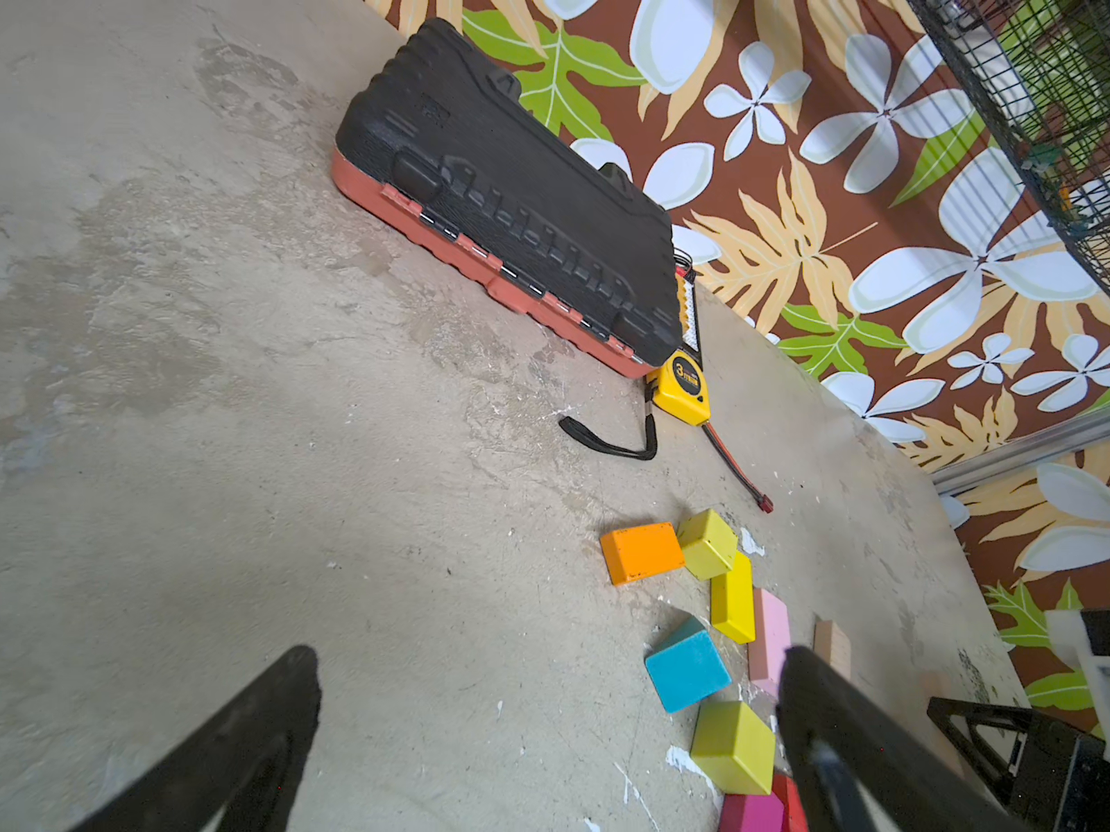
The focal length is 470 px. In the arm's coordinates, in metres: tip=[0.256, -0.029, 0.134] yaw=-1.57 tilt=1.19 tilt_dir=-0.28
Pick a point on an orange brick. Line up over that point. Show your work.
Orange brick: pixel (642, 550)
Spot straight below the gripper: (351, 732)
Offset right in the image ≈ 0.151 m
Offset up in the image ≈ 0.094 m
Image right, in the arm's axes = (cos(yaw), sin(yaw)) = (cos(-1.57), sin(-1.57)) = (0.001, -1.000)
Image up, in the arm's axes = (-sin(yaw), cos(yaw)) = (1.000, 0.001)
Move = offset right × image right + offset up × image up = 0.151 × (0.001, -1.000) + 0.094 × (1.000, 0.001) = (0.094, -0.151) m
New position = tip + move = (0.256, -0.029) + (0.094, -0.151) = (0.350, -0.180) m
Distance to move = √(0.094² + (-0.151)²) = 0.178 m
Lined up before the move (within 0.02 m)? 0.178 ≥ 0.02, so no
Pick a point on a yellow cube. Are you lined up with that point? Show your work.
Yellow cube: pixel (734, 738)
Spot straight below the gripper: (351, 732)
Offset right in the image ≈ 0.189 m
Offset up in the image ≈ 0.002 m
Image right, in the arm's axes = (cos(yaw), sin(yaw)) = (cos(-1.57), sin(-1.57)) = (0.001, -1.000)
Image up, in the arm's axes = (-sin(yaw), cos(yaw)) = (1.000, 0.001)
Move = offset right × image right + offset up × image up = 0.189 × (0.001, -1.000) + 0.002 × (1.000, 0.001) = (0.002, -0.189) m
New position = tip + move = (0.256, -0.029) + (0.002, -0.189) = (0.258, -0.218) m
Distance to move = √(0.002² + (-0.189)²) = 0.189 m
Lined up (within 0.02 m)? 0.189 ≥ 0.02, so no
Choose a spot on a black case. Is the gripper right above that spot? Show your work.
Black case: pixel (438, 131)
Spot straight below the gripper: (351, 732)
Offset right in the image ≈ -0.036 m (measured parallel to the ground, though from here the point appears right of the landing spot)
Offset up in the image ≈ 0.291 m
Image right, in the arm's axes = (cos(yaw), sin(yaw)) = (cos(-1.57), sin(-1.57)) = (0.001, -1.000)
Image up, in the arm's axes = (-sin(yaw), cos(yaw)) = (1.000, 0.001)
Move = offset right × image right + offset up × image up = -0.036 × (0.001, -1.000) + 0.291 × (1.000, 0.001) = (0.291, 0.036) m
New position = tip + move = (0.256, -0.029) + (0.291, 0.036) = (0.547, 0.007) m
Distance to move = √(0.291² + 0.036²) = 0.293 m
Lined up (within 0.02 m)? 0.293 ≥ 0.02, so no
